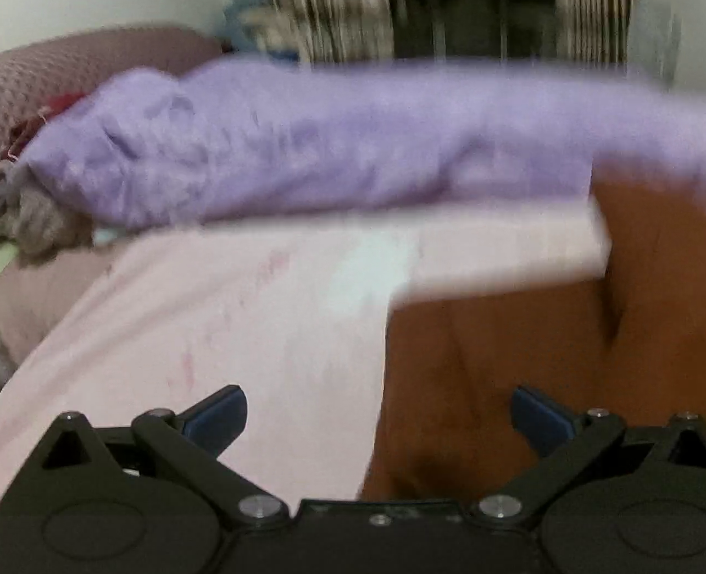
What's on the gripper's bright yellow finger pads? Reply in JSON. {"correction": "The finger pads are dark blue, not yellow", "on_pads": null}
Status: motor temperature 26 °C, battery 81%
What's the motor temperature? 26 °C
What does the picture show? A blurry view over a black gripper of a bed with a pale pink sheet, a bunched-up purple cover, and a brown cloth-like item on the right.
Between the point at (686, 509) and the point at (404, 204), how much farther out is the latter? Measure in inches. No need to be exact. roughly 20in
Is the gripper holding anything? No, its jaws are open and nothing is held between them.
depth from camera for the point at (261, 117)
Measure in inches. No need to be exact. roughly 30in
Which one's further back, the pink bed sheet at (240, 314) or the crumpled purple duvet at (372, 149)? the crumpled purple duvet
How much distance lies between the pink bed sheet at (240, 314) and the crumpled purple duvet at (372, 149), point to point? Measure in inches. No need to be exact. roughly 13in
